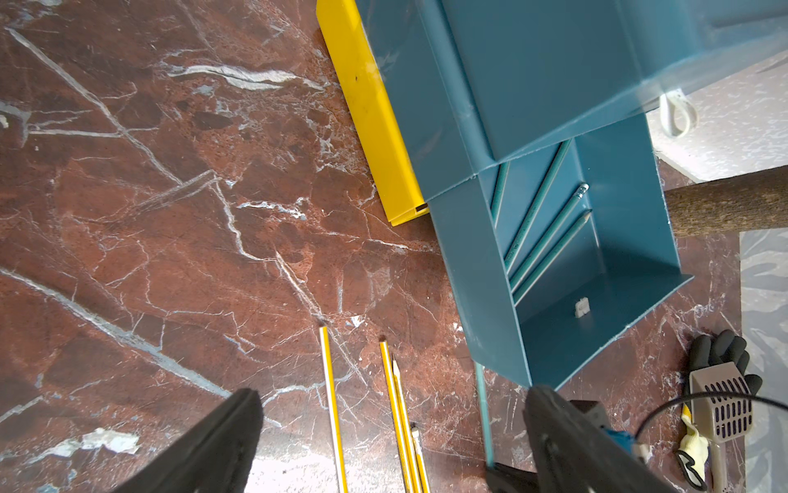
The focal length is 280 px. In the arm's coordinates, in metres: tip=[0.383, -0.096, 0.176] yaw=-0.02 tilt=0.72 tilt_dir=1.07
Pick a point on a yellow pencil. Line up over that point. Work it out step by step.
Yellow pencil: at (324, 329)
Where the gripper would land: (322, 334)
Error right in the image ≈ 0.001 m
Error up in the image ≈ 0.004 m
Image right, in the arm's axes = (cos(yaw), sin(yaw)) = (cos(-0.02), sin(-0.02)) = (1.000, -0.020)
Image up, in the arm's axes = (-sin(yaw), cos(yaw)) = (0.020, 1.000)
Move = error right * image right + error up * image up = 0.001 * (1.000, -0.020) + 0.004 * (0.020, 1.000) = (0.001, 0.004) m
Target = tip + move = (0.383, -0.096) + (0.001, 0.004) = (0.384, -0.092) m
Distance to move = sqrt(0.001^2 + 0.004^2) = 0.004 m
Lined up before the move (within 0.02 m)? 0.004 < 0.02, so yes
